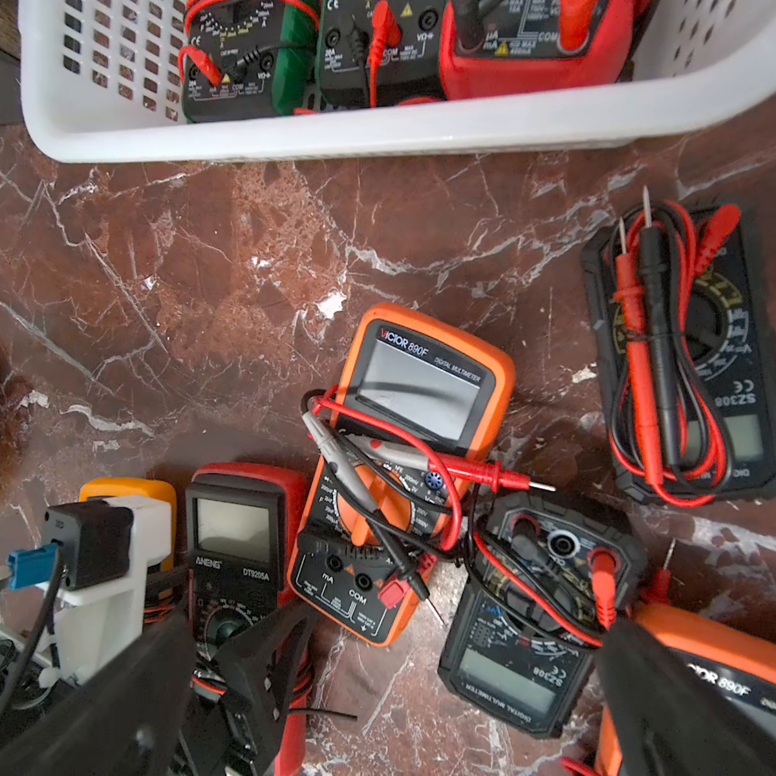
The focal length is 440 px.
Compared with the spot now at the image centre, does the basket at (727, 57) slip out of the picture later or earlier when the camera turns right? Later
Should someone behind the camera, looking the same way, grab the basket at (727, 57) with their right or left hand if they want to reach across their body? Left
